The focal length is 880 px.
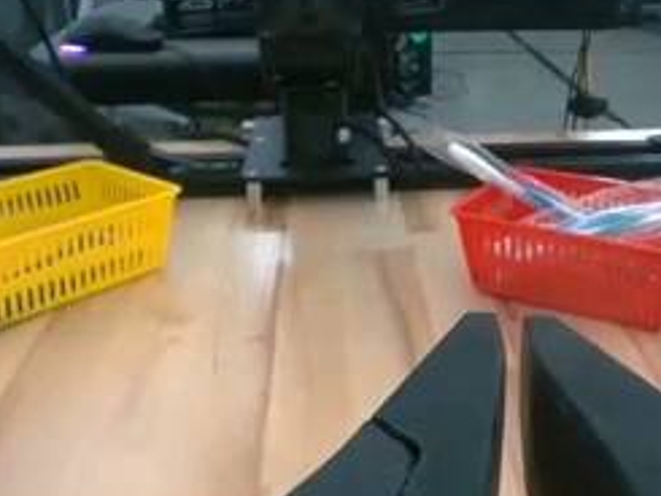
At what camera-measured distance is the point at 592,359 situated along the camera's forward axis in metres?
0.09

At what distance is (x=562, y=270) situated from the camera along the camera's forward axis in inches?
20.41

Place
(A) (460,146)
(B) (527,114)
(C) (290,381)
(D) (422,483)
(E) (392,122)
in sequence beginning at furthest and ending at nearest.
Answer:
(B) (527,114), (E) (392,122), (A) (460,146), (C) (290,381), (D) (422,483)

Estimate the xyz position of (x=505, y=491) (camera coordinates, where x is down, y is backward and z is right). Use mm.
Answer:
(27, -96, 20)

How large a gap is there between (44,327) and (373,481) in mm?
514

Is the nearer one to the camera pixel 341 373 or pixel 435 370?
pixel 435 370

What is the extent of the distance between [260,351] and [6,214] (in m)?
0.23

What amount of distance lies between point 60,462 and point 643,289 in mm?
320

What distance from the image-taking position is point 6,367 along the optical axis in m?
0.51

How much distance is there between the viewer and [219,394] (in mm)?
469

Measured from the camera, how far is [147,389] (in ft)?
1.56

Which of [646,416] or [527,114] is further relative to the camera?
[527,114]

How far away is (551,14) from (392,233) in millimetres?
537

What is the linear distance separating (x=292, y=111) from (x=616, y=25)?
1.796 feet

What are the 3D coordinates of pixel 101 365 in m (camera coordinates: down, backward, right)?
(0.064, -0.503, -0.123)

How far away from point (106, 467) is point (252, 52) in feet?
2.40

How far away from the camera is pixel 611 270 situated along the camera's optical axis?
50.0 cm

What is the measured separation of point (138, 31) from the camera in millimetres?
1072

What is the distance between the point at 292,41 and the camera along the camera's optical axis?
28.02 inches

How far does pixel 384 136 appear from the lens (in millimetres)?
805

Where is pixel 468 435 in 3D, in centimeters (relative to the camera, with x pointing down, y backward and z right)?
(1.5, -7.2, 1.1)

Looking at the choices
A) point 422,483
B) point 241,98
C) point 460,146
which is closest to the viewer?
point 422,483

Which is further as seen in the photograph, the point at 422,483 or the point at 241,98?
the point at 241,98
